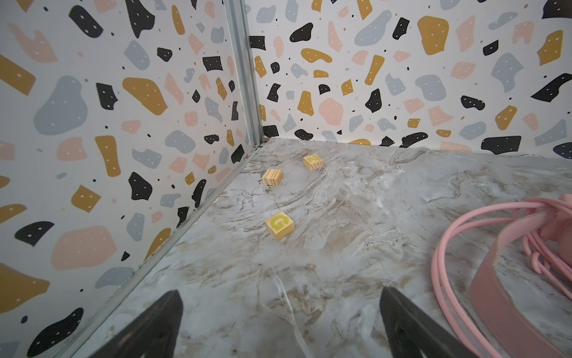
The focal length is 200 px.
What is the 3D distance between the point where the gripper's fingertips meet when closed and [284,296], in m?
0.127

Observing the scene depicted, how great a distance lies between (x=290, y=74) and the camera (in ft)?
1.511

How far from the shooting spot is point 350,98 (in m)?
0.444

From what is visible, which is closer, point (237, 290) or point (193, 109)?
point (237, 290)

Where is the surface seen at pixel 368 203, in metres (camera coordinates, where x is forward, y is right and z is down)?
(0.304, 0.131, 0.021)

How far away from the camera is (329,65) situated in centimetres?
42.4

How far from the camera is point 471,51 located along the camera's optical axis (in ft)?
1.118

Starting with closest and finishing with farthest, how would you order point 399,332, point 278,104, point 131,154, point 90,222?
point 399,332 → point 90,222 → point 131,154 → point 278,104

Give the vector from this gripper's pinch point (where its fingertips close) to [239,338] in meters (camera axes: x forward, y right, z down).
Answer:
(0.090, -0.039, 0.078)

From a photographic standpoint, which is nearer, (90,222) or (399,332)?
(399,332)

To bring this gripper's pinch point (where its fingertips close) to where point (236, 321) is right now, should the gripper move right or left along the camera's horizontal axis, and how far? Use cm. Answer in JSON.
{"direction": "left", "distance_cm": 4.4}

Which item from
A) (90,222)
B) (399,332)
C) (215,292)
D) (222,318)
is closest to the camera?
(399,332)

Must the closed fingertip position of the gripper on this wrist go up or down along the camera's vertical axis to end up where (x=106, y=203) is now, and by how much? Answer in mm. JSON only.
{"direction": "up", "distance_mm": 33}

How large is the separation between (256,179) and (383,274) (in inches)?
9.87

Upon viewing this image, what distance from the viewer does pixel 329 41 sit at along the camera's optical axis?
402 millimetres

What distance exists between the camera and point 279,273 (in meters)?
0.229

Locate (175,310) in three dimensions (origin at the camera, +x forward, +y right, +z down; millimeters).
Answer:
(93, -49, 53)

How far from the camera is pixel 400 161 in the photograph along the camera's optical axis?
1.260 feet

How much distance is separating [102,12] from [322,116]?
15.74 inches

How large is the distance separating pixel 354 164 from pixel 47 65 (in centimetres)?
42.9

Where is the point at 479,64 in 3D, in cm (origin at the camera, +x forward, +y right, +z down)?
(34.6, 34.0, -20.0)

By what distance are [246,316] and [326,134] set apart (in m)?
0.420

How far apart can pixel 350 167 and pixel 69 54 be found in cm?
40.9

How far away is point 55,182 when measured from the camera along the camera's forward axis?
0.714 ft

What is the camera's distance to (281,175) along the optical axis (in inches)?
14.53

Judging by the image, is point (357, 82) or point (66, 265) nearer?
point (66, 265)

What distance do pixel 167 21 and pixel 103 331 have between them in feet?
1.280
